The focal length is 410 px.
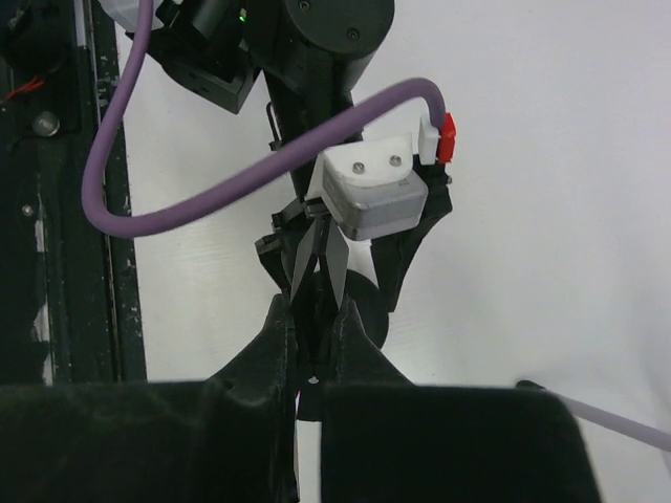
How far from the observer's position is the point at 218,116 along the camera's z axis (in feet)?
1.55

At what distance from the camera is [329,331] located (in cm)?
11.6

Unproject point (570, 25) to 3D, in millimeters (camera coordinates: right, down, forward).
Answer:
(284, -279, 497)

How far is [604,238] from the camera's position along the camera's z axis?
0.45m

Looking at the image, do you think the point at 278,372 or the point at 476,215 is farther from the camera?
the point at 476,215

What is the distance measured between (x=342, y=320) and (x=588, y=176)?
462 mm

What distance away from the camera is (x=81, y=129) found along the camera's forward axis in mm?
468

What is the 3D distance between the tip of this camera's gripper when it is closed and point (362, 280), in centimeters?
29.1

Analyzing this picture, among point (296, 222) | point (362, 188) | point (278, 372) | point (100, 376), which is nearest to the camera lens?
point (278, 372)

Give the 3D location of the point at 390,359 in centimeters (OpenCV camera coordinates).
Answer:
(5.5, 11.1, 43.1)

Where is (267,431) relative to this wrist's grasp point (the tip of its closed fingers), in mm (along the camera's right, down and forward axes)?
(-2, 1, -102)

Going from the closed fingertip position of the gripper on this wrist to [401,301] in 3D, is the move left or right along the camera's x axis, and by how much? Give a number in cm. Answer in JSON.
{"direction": "right", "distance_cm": 7.3}

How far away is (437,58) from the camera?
48.8cm

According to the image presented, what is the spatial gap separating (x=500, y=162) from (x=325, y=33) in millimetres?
333

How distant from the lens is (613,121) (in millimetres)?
477

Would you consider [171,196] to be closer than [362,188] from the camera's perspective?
No

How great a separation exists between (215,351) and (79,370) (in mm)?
145

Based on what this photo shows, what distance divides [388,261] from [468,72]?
29.7cm

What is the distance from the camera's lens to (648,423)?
422mm

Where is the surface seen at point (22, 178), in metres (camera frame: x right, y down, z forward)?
(-0.355, -0.084, 0.457)

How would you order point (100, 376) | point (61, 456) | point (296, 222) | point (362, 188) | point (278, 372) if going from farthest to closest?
1. point (100, 376)
2. point (296, 222)
3. point (362, 188)
4. point (278, 372)
5. point (61, 456)

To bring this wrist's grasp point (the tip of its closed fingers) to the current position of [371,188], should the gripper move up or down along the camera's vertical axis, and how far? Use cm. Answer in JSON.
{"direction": "up", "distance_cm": 4.9}

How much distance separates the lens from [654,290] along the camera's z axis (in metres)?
0.45

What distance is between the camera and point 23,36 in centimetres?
43.7

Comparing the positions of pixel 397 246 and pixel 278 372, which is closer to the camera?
pixel 278 372

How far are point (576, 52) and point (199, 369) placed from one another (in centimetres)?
56.8

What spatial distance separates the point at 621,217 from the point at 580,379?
0.615 feet
